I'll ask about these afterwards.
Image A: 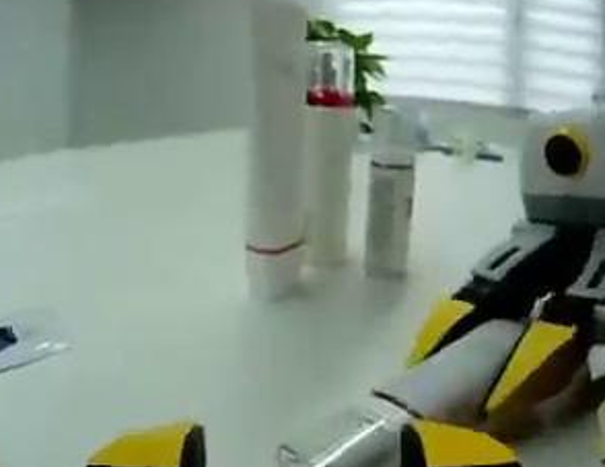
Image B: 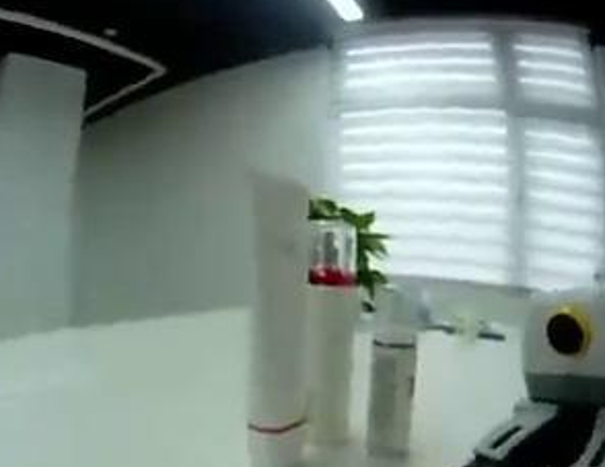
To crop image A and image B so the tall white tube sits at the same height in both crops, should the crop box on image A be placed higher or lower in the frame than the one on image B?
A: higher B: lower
A
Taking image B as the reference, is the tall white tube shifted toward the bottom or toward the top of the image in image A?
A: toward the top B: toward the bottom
A
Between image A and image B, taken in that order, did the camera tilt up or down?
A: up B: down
A
